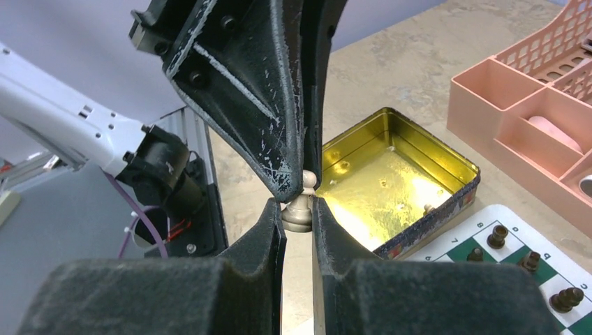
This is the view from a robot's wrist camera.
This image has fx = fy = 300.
the board at x=560, y=275 side relative to gripper (left/right): right
camera range to the board at x=560, y=275: 0.30 m
